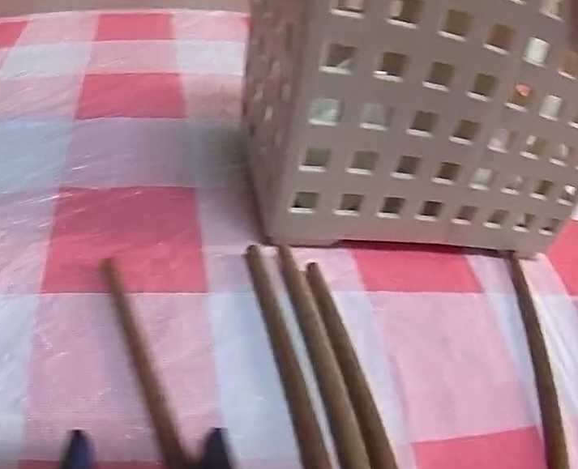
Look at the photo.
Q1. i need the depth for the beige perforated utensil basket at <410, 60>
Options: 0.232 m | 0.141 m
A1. 0.141 m

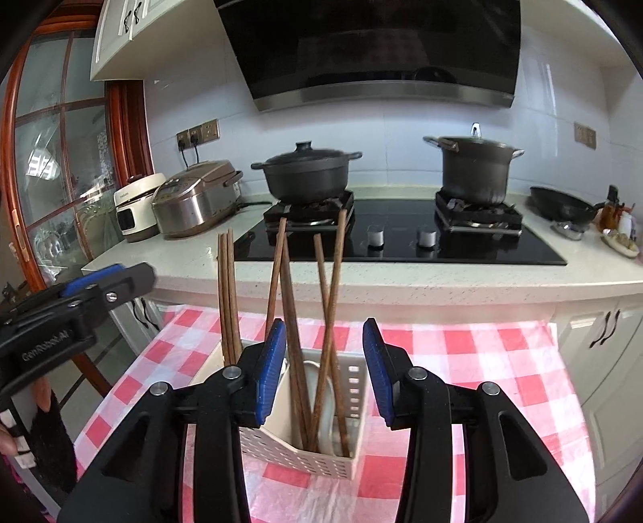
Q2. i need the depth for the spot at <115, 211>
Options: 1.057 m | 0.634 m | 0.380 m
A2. 1.057 m

